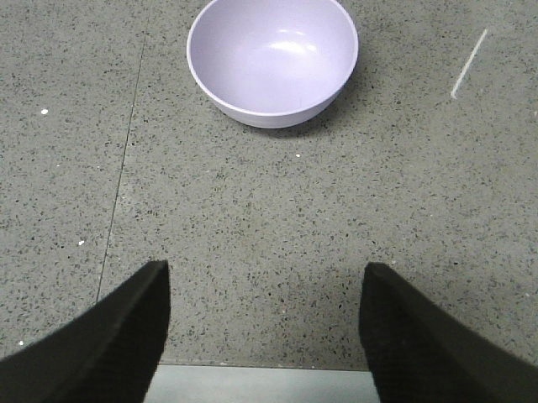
State the lateral offset of the bowl @ 271,60 with respect to the gripper tips. Reply in plain English.
Looks like 0.6 centimetres right.
My camera shows the bowl @ 271,60; should I move up or down in this frame to point straight at it? Reply in plain English.
Up from the camera's view.
